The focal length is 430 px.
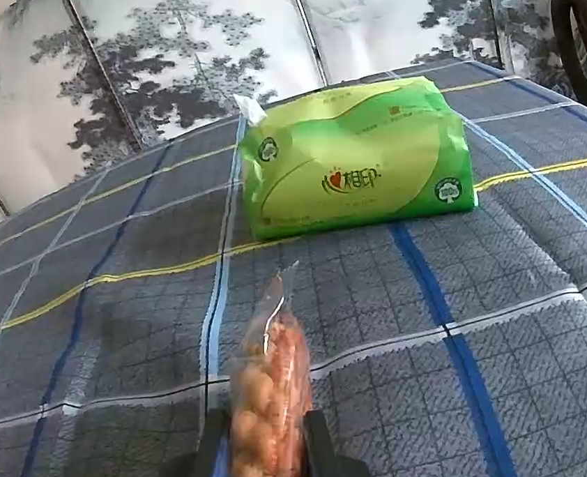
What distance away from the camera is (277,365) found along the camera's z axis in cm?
11.1

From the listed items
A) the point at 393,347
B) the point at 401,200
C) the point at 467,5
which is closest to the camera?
the point at 393,347

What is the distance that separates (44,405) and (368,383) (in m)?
0.17

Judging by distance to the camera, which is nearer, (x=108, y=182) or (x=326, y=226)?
(x=326, y=226)

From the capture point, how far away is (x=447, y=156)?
211 mm

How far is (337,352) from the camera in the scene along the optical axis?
6.71 inches

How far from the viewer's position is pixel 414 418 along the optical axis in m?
0.13

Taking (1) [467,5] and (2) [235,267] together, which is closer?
(2) [235,267]

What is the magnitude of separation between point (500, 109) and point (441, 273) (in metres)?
0.24

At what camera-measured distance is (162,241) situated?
0.31m

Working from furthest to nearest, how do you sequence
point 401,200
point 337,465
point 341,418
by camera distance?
point 401,200
point 341,418
point 337,465

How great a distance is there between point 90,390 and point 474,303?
0.19m

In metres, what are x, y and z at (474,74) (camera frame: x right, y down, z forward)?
(0.217, -0.203, 0.459)

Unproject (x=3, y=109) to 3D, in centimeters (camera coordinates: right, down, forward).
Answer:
(-75.0, -38.0, 91.6)

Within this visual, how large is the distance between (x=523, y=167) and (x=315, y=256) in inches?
6.13

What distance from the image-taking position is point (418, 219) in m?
0.23

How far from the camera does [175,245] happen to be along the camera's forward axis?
0.30 meters

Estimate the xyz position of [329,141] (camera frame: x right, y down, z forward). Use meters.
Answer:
(0.020, -0.053, 0.231)

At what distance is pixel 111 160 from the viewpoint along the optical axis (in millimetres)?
1031

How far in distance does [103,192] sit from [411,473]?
0.47 meters

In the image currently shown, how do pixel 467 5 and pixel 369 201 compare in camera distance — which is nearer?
pixel 369 201

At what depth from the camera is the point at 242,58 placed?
0.98 m
